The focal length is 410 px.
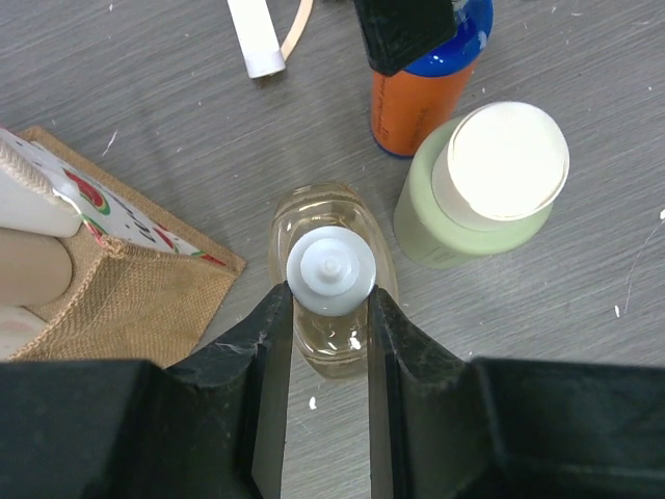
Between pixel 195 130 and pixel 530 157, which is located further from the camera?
pixel 195 130

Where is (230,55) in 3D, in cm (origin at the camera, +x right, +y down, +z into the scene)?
(-8.6, -16.4, 33.9)

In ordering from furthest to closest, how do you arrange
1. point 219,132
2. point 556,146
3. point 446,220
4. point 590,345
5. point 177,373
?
point 219,132 > point 590,345 > point 446,220 > point 556,146 > point 177,373

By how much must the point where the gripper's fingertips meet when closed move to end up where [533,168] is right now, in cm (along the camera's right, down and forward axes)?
(7.9, -4.9, 0.6)

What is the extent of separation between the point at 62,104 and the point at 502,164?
366 mm

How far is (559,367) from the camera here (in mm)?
35

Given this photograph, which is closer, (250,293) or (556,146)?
(556,146)

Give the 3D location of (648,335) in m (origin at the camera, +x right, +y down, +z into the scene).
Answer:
(0.230, 0.061, 0.293)

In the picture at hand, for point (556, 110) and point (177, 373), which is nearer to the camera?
point (177, 373)

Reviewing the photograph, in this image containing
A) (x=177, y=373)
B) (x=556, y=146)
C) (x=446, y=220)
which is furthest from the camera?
(x=446, y=220)

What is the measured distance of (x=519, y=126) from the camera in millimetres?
156

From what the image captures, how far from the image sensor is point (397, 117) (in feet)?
0.803

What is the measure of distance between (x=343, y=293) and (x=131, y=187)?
0.274 metres

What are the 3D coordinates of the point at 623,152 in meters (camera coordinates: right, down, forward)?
(0.222, -0.075, 0.306)

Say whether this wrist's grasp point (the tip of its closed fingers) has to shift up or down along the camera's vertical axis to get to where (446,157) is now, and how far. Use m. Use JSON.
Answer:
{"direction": "up", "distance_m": 0.055}

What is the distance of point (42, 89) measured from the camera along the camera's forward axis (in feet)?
1.149

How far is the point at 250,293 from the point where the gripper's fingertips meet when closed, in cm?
18.1

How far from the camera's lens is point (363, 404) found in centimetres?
30.5

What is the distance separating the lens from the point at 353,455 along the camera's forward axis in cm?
30.2

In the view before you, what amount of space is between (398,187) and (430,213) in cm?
12.9

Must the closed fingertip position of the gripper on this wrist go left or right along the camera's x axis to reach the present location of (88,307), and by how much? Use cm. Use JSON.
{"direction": "left", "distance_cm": 10.7}

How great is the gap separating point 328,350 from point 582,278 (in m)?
0.233

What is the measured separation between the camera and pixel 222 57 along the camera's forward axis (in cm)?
34.0

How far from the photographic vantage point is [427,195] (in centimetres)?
19.4

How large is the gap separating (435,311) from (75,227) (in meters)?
0.294

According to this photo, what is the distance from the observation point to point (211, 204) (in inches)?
12.94

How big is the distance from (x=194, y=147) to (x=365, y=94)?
0.478 ft
